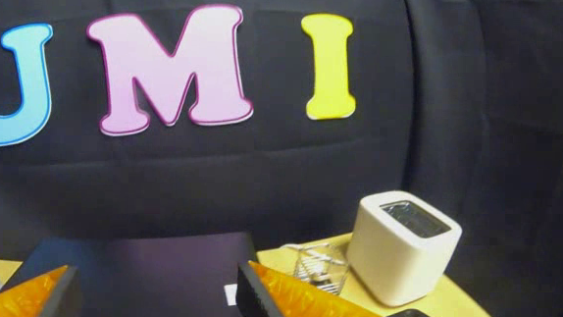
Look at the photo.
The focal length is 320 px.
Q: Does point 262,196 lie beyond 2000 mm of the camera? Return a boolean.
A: false
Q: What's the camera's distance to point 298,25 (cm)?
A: roughly 77.6 cm
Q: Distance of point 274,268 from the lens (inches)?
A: roughly 26.1 in
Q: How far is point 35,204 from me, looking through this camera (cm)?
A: roughly 60.4 cm
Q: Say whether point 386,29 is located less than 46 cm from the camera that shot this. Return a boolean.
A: false
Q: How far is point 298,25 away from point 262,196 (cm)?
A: roughly 51.9 cm
